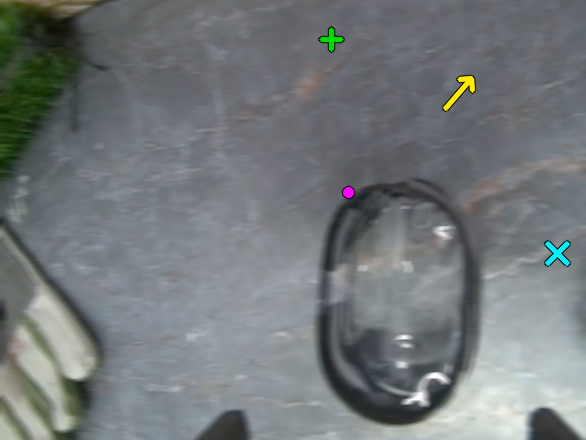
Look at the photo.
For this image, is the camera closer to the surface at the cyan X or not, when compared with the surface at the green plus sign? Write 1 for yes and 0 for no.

1

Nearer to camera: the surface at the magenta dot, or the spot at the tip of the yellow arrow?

the spot at the tip of the yellow arrow

